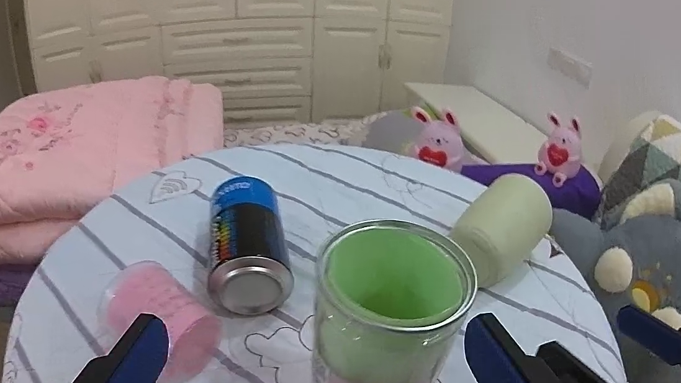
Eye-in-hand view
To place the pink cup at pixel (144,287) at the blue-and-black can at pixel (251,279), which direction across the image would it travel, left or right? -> right
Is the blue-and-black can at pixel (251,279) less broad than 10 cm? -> yes
